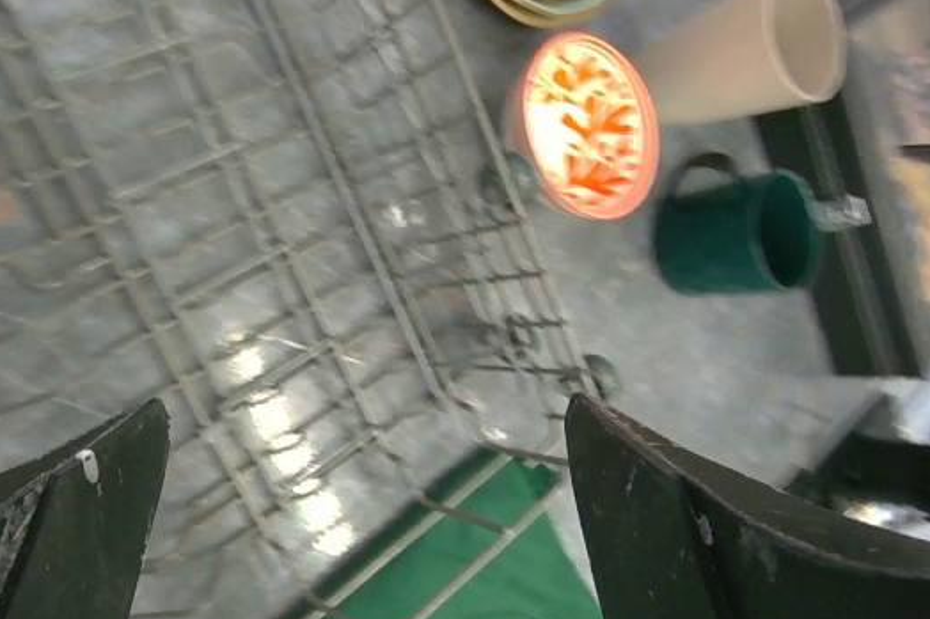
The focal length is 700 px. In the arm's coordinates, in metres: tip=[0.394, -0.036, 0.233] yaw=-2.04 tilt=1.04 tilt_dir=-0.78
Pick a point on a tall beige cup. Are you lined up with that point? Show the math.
Tall beige cup: pixel (760, 52)
Going straight down, the gripper lands at: (164, 400)
Gap right in the picture ≈ 0.324 m
Gap up in the picture ≈ 0.206 m
Picture right, in the arm's axes = (cos(yaw), sin(yaw)) = (cos(-2.04), sin(-2.04)) = (-0.452, -0.892)
Picture up, in the arm's axes = (-sin(yaw), cos(yaw)) = (0.892, -0.452)
Move = gap right × picture right + gap up × picture up = 0.324 × (-0.452, -0.892) + 0.206 × (0.892, -0.452) = (0.037, -0.382) m
Goal = tip + move = (0.394, -0.036) + (0.037, -0.382) = (0.431, -0.418) m
Length of the move = √(0.037² + (-0.382)²) = 0.384 m
Lined up (within 0.02 m)? 0.384 ≥ 0.02, so no
